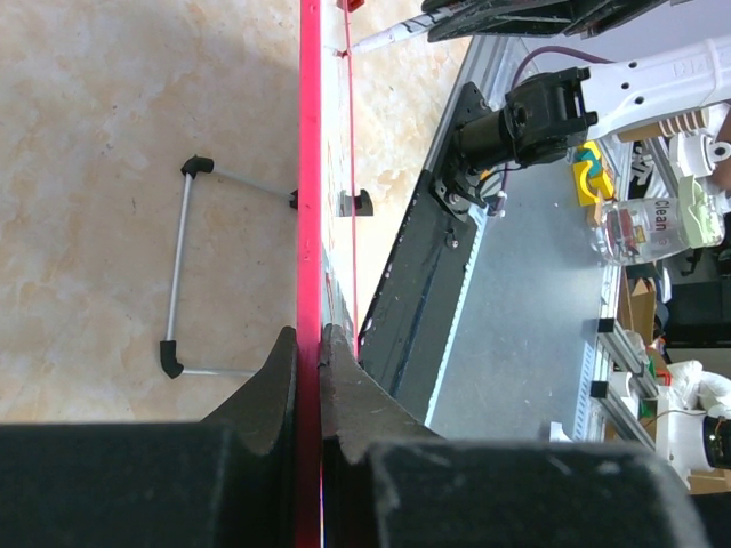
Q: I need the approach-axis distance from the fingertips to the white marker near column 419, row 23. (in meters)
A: 0.22 meters
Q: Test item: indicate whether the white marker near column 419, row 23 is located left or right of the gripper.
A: right
